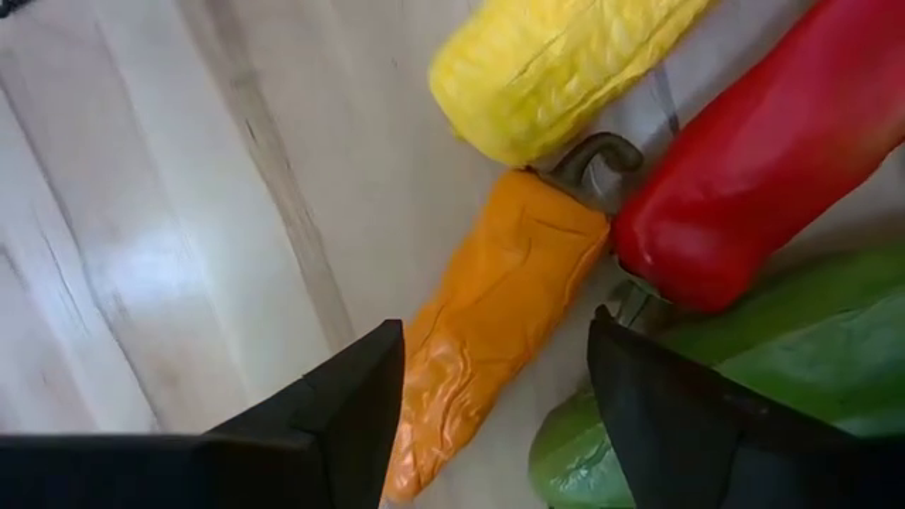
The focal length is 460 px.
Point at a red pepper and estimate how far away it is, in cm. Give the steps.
Location: (765, 156)
Edges: (724, 92), (830, 205)
Span in the image = √((830 - 724)² + (205 - 92)²) = 155 px
Actual span ≈ 3.4 cm
Depth = focal length × actual span / span in the image = 460 × 3.4 / 155 = 10.1 cm
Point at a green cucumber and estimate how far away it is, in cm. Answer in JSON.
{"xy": [820, 361], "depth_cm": 10.1}
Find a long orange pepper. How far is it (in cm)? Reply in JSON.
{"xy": [494, 306], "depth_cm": 12.0}
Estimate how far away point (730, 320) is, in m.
0.114
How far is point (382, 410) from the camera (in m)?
0.085
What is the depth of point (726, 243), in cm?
10.2
